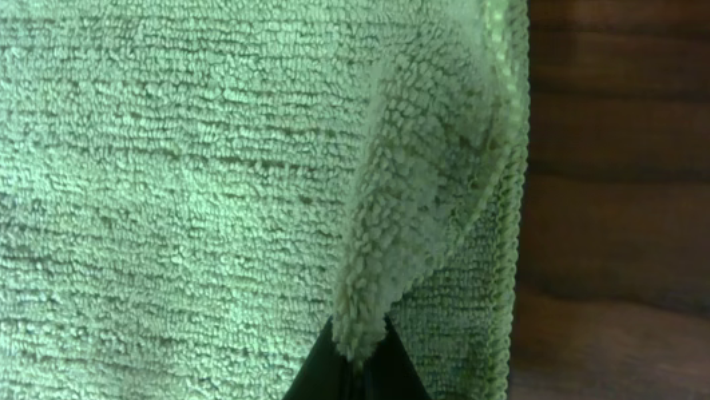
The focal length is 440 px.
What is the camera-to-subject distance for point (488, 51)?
3.43 inches

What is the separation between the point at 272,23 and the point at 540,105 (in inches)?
2.40

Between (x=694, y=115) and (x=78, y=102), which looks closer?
(x=694, y=115)

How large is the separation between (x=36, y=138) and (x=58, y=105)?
0.43 inches

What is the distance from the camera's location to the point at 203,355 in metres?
0.109

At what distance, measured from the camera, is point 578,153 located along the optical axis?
0.289ft

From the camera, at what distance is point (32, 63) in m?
0.108

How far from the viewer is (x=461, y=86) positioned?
89 mm

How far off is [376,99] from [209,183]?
4.5cm

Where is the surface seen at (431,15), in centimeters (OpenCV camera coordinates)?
(1.6, -3.9, 9.0)

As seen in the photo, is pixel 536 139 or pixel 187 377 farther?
pixel 187 377

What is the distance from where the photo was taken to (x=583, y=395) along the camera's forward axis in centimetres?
9.5

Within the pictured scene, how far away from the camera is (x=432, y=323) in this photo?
0.325 ft

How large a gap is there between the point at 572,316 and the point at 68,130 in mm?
127

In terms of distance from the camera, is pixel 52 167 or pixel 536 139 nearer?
pixel 536 139

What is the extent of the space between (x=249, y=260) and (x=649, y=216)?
8.7 cm

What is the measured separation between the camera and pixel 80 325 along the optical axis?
0.114 metres

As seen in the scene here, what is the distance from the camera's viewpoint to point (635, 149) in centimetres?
8.6

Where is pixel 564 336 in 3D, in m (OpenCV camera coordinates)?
(0.045, 0.029, 0.094)

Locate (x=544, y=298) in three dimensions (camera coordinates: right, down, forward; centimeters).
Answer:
(4.1, 2.1, 9.4)
